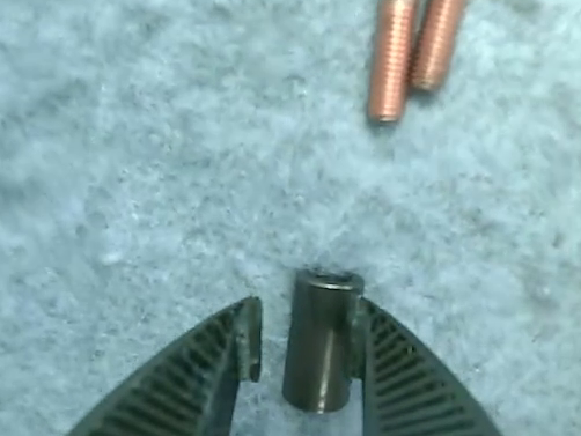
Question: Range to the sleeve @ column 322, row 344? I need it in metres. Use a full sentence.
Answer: Looking through the camera, the sleeve @ column 322, row 344 is about 0.125 metres away.

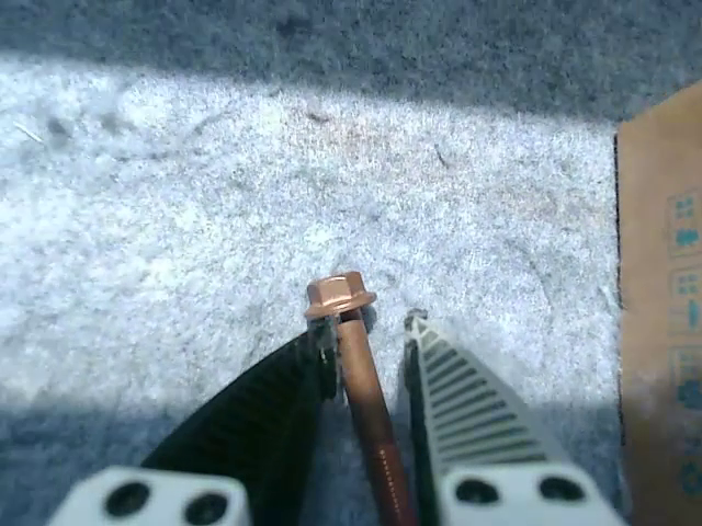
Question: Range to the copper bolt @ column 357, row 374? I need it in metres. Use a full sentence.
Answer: Looking through the camera, the copper bolt @ column 357, row 374 is about 0.128 metres away.

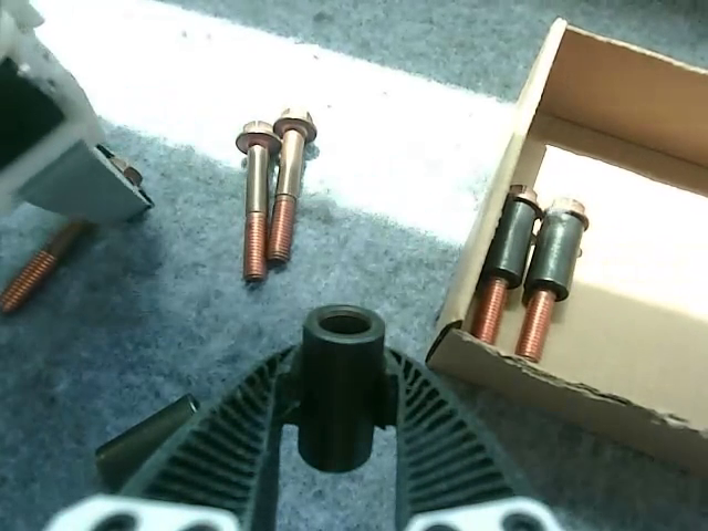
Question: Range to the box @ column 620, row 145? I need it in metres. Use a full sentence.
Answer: Looking through the camera, the box @ column 620, row 145 is about 0.252 metres away.

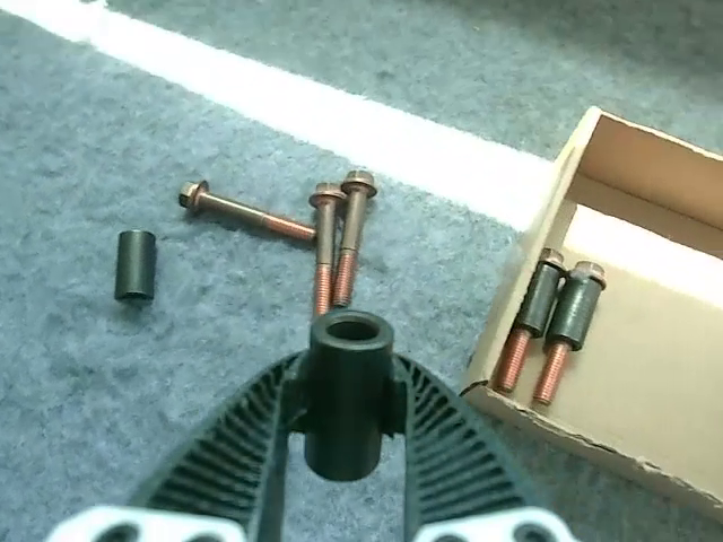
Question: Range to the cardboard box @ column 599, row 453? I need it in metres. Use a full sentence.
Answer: Looking through the camera, the cardboard box @ column 599, row 453 is about 0.200 metres away.

